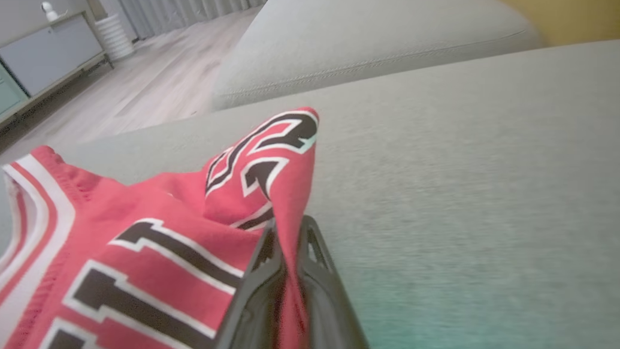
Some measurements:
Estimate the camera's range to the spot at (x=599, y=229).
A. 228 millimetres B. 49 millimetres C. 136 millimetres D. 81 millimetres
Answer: C. 136 millimetres
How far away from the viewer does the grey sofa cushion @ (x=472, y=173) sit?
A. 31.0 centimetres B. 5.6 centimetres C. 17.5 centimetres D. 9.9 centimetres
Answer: C. 17.5 centimetres
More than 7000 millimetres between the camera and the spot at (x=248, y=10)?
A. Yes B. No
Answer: B. No
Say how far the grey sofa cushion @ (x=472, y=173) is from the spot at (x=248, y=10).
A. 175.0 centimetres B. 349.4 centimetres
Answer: B. 349.4 centimetres
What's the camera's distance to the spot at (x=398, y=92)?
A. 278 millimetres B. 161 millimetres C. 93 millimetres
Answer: A. 278 millimetres
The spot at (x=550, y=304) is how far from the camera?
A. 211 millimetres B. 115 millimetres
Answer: B. 115 millimetres
